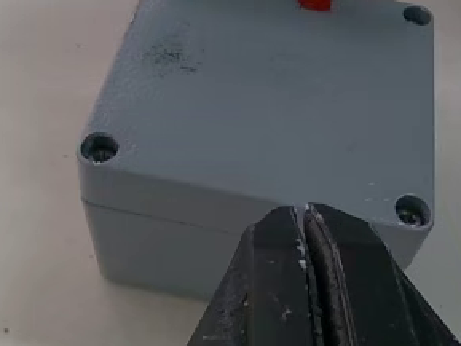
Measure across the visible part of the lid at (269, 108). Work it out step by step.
True span ≈ 7.4 cm
Opposite edges: (109, 77), (433, 140)
Span in the image = √((433 − 109)² + (140 − 77)²) = 330 px
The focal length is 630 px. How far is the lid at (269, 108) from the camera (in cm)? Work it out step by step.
Depth = focal length × true span / span in the image = 630 × 7.4 / 330 = 14.1 cm
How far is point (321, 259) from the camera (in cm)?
7.7
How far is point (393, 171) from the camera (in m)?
0.134
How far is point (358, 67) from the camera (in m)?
0.151
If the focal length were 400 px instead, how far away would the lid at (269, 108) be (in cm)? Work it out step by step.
Depth = focal length × true span / span in the image = 400 × 7.4 / 330 = 9.0 cm
